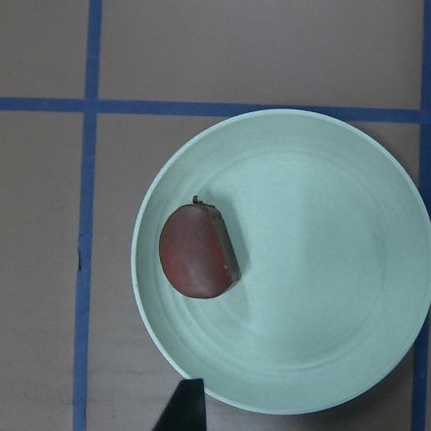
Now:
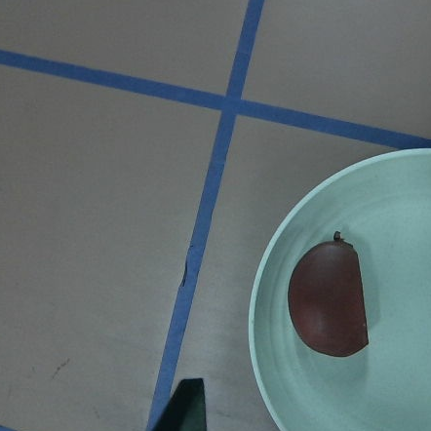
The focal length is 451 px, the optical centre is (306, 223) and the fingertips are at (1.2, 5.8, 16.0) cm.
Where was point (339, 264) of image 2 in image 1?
[195, 221]
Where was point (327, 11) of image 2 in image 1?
[159, 10]
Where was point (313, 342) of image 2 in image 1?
[186, 291]
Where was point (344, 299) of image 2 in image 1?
[204, 249]
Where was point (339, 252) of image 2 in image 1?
[197, 211]
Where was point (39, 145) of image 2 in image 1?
out of view
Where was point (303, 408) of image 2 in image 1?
[200, 352]
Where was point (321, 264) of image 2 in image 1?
[181, 225]
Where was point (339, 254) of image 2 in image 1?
[197, 214]
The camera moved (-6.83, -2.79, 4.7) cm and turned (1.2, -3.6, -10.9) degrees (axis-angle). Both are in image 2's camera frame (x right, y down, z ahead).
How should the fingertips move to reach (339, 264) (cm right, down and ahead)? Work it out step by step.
Match in image 1: (195, 221)
Lens distortion: small
With the camera's turn undone = (195, 221) rotated by (-1.2, 3.6, 10.9) degrees = (226, 212)
Shift in x = 226 - 339 = -113 px
Pixels from centre = 226 - 306 = -80 px
Depth = (focal length * move right - pixels from centre * move ahead) / shift = (451 * (-6.83) - (-80) * 4.7) / (-113) = (-3080.33 - (-376)) / (-113) = -2704.33 / (-113) = 23.9 cm
Right of the camera = (x - centre x) * depth / focal length = (339 - 306) * 23.9 / 451 = 1.7 cm
Down from the camera = (y - centre y) * depth / focal length = (264 - 223) * 23.9 / 451 = 2.2 cm
Offset = (right, down, depth) - fingertips = (1.7, 2.2, 23.9) - (1.2, 5.8, 16.0) = (0.5, -3.6, 7.9) cm
Would closing now pinch that exact spot? no
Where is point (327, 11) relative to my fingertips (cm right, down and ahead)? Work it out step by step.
Match in image 1: (159, 10)
Lens distortion: small
With the camera's turn undone = (159, 10) rotated by (-1.2, 3.6, 10.9) degrees = (232, 4)
Shift in x = 232 - 327 = -95 px
Pixels from centre = 232 - 306 = -74 px
Depth = (focal length * move right - pixels from centre * move ahead) / shift = (451 * (-6.83) - (-74) * 4.7) / (-95) = (-3080.33 - (-347.8)) / (-95) = -2732.53 / (-95) = 28.8 cm
Right of the camera = (x - centre x) * depth / focal length = (327 - 306) * 28.8 / 451 = 1.3 cm
Down from the camera = (y - centre y) * depth / focal length = (11 - 223) * 28.8 / 451 = -13.5 cm
Offset = (right, down, depth) - fingertips = (1.3, -13.5, 28.8) - (1.2, 5.8, 16.0) = (0.1, -19.3, 12.8) cm
Would closing now pinch that exact spot? no
